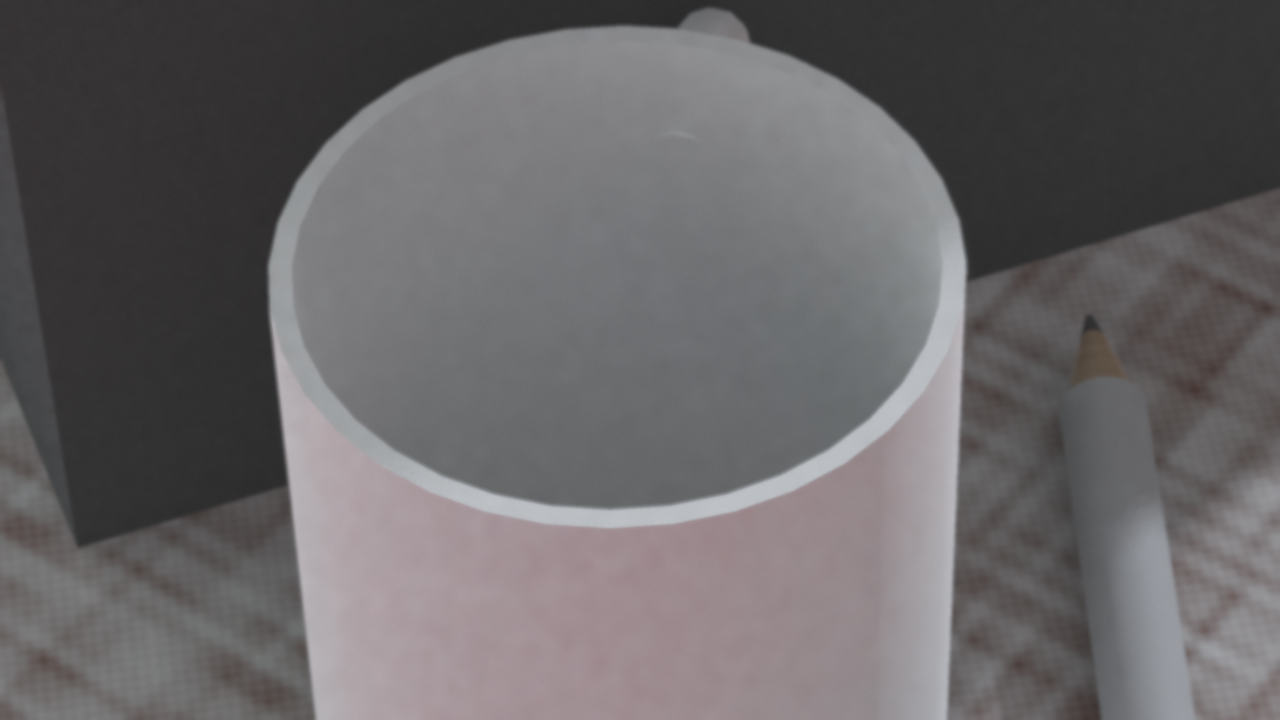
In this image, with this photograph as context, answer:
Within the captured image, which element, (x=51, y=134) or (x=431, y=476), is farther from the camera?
(x=51, y=134)

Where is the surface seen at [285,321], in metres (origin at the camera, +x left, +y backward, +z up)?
(0.046, -0.616, 0.005)

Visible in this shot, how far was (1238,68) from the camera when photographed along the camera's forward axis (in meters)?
0.755

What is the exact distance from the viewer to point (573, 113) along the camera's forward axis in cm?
66.1

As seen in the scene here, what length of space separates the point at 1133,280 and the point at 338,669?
0.179m

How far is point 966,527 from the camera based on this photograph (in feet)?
2.399

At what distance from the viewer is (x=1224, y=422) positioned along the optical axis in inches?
29.33

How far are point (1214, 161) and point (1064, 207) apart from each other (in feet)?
0.088

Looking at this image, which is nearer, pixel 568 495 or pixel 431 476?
pixel 431 476

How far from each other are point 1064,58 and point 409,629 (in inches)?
6.82

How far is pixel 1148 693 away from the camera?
2.266 ft

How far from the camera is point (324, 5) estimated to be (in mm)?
672

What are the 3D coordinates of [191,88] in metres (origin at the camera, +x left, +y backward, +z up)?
(0.064, -0.673, 0.039)

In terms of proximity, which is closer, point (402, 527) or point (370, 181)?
point (402, 527)

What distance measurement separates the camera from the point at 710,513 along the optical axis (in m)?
0.592

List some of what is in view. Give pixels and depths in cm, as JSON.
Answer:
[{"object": "mug", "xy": [622, 363], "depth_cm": 69.9}]

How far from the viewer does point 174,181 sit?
26.97 inches

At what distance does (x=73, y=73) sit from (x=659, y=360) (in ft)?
0.322
